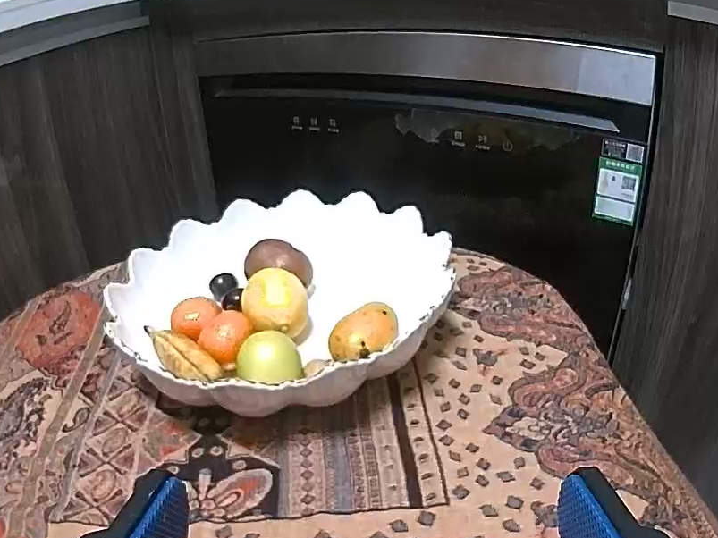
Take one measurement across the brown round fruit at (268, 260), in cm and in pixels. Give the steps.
Actual span ≈ 6.1 cm
Opposite edges: (245, 258), (311, 265)
Apparent span = √((311 − 245)² + (265 − 258)²) = 66 px
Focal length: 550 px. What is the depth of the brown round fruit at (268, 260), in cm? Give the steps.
Distance = focal length × actual span ÷ apparent span = 550 × 6.1 ÷ 66 = 50.8 cm
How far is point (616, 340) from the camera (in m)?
0.592
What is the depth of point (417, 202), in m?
0.638
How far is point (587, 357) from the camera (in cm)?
42.3
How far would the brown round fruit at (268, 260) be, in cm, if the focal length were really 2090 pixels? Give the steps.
Distance = focal length × actual span ÷ apparent span = 2090 × 6.1 ÷ 66 = 193.2 cm
